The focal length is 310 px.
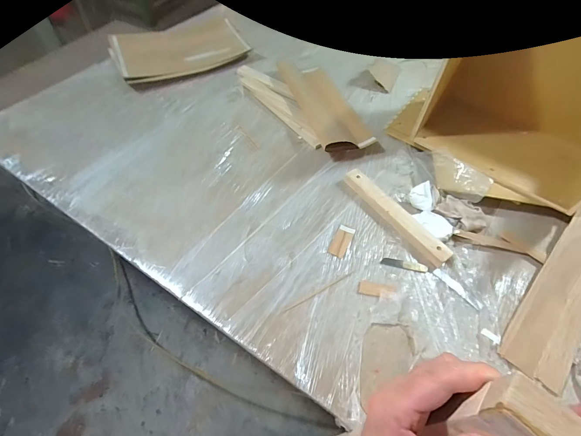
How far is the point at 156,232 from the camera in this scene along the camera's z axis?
0.652 meters

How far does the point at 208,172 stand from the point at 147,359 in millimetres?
926

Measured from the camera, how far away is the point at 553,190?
728mm

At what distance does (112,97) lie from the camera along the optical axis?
0.859 m

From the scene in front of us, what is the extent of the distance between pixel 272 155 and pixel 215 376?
3.054ft

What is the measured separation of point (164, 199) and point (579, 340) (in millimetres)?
862

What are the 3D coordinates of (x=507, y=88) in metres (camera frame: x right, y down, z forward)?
(0.569, -0.339, 0.816)

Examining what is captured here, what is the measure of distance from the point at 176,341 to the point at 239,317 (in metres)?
0.879

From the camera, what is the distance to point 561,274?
62.9cm

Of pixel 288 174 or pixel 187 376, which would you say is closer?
pixel 288 174

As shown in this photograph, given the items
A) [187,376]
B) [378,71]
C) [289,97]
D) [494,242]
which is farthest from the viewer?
[187,376]

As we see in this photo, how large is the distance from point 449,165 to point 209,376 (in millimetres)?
1137

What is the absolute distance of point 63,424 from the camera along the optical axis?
1191 millimetres

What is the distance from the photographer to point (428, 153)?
80.2cm

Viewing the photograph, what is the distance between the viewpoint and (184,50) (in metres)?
0.999

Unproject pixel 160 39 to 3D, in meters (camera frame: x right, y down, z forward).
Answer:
(-0.422, -0.579, 1.008)

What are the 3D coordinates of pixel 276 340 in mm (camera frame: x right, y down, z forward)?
(-24, 215, 547)

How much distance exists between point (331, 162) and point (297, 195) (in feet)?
0.469

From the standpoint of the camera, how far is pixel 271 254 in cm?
63.8

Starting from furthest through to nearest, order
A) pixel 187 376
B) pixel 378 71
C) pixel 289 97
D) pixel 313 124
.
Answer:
pixel 187 376
pixel 378 71
pixel 289 97
pixel 313 124

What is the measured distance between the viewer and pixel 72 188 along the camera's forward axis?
0.711 metres

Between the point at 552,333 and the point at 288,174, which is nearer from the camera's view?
the point at 552,333

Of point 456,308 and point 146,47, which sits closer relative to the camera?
point 456,308
